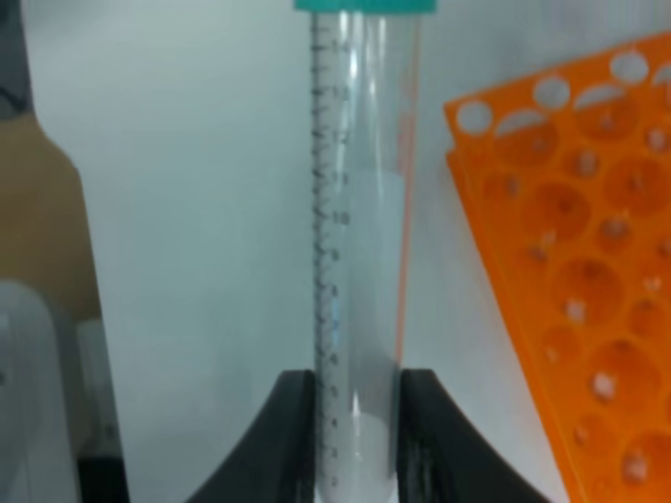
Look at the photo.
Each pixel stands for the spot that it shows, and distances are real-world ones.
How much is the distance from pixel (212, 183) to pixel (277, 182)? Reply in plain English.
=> The segment joining pixel (212, 183) and pixel (277, 182) has a length of 4.0 cm.
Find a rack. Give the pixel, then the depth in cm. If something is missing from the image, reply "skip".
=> (587, 271), 27.9 cm
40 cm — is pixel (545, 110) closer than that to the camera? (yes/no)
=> yes
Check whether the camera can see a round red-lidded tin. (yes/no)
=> no
